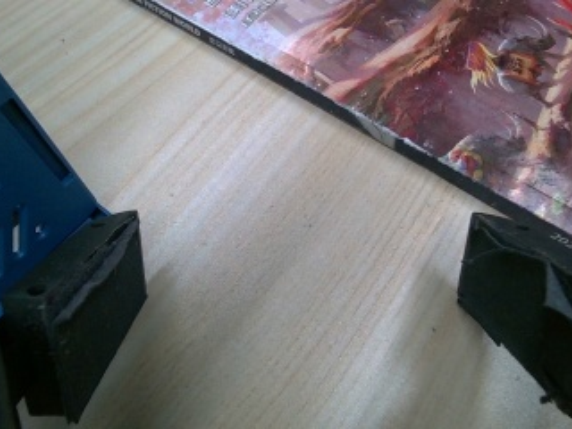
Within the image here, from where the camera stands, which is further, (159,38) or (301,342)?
(159,38)

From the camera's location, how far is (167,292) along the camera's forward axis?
100 mm

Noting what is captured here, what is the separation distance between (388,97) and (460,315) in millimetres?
69

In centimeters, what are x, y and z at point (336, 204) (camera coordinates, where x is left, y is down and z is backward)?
(-1.5, -0.3, -11.4)

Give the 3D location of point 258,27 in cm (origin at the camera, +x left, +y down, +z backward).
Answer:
(1.0, -6.7, -13.9)

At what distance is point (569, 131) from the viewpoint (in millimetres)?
120

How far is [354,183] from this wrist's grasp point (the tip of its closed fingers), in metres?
0.024

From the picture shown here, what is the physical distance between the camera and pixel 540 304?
7.1cm

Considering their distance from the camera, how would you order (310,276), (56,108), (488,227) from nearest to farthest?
(488,227) < (310,276) < (56,108)

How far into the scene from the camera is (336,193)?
11.6 centimetres

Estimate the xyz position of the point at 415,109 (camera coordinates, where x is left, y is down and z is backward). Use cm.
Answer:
(-4.0, -3.3, -12.3)

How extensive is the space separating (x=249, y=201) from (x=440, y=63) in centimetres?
8.0

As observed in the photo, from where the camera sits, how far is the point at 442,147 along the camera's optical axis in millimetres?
117

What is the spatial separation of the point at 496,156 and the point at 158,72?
115mm

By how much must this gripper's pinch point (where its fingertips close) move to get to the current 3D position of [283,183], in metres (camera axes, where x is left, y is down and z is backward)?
(0.006, -0.017, -0.003)

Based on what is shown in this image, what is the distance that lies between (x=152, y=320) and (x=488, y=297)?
0.255 ft

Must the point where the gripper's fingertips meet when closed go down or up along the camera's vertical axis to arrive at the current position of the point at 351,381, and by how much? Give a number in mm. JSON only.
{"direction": "down", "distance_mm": 32}

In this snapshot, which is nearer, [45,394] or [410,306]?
[45,394]

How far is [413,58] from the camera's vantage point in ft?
0.435

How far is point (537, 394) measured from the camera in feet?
0.301

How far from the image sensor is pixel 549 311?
6.9 centimetres

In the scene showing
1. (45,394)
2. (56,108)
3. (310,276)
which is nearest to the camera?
(45,394)

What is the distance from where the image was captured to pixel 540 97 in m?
0.126

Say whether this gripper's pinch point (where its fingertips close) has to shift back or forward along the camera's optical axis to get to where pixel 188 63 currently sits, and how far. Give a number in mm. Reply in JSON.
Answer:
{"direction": "forward", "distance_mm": 26}

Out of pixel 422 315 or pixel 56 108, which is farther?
pixel 56 108

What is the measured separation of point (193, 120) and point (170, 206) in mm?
33

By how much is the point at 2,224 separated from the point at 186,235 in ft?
0.142
